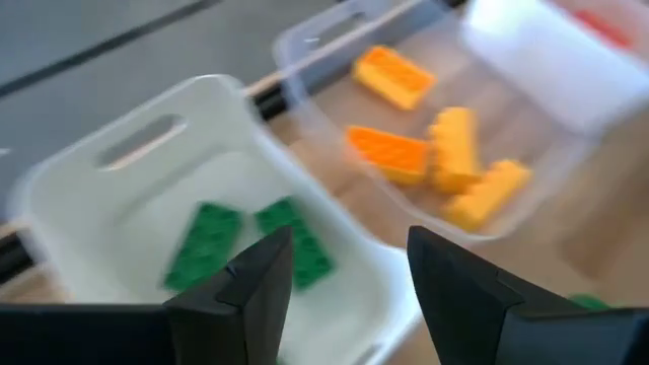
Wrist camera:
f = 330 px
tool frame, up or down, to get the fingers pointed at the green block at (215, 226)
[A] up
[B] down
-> [B] down
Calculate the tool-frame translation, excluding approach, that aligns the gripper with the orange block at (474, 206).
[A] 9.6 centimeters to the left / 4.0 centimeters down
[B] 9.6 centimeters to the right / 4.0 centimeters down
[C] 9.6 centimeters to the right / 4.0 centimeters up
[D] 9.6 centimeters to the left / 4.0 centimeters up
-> [B] 9.6 centimeters to the right / 4.0 centimeters down
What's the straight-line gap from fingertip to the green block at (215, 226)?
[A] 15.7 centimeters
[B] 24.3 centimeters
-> [A] 15.7 centimeters
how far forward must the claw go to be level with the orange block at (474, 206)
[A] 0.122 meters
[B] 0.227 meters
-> [A] 0.122 meters
